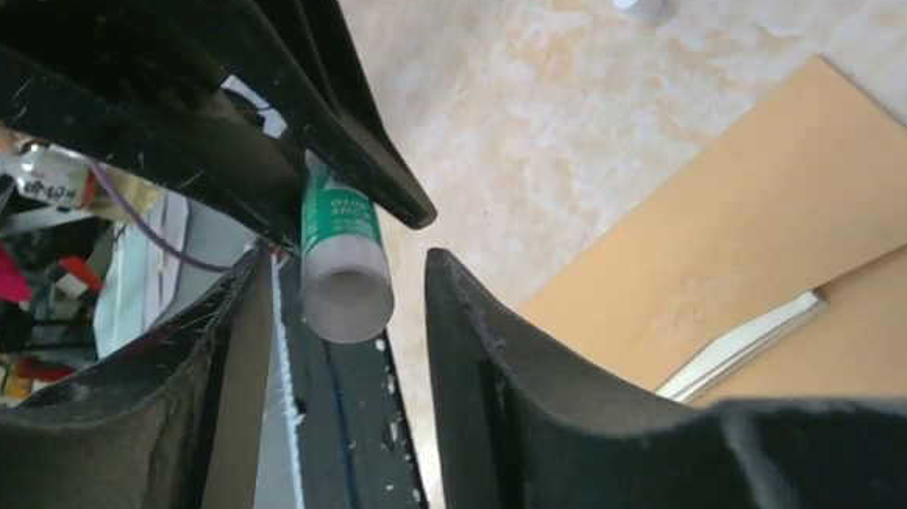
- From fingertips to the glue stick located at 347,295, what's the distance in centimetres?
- The glue stick located at 347,295 lies roughly 1.1 centimeters from the fingertips.
